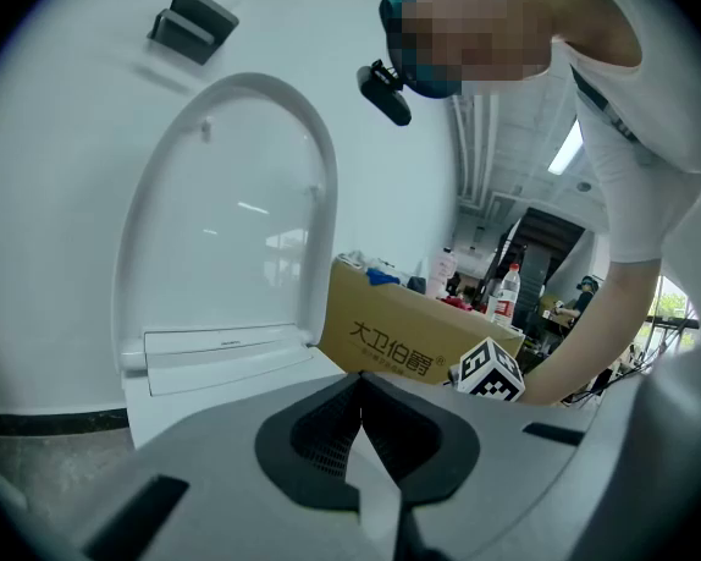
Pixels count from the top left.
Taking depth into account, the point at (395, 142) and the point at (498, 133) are 2.04 m apart.
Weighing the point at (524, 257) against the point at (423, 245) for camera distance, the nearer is the point at (423, 245).
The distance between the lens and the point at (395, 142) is 0.90 m.
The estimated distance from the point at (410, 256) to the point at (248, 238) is 1.68 m.
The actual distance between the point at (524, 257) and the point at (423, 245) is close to 2.15 m.
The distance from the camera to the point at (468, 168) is 2.22 m.
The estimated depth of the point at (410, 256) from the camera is 1.78 m.
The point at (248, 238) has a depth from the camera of 0.30 m.
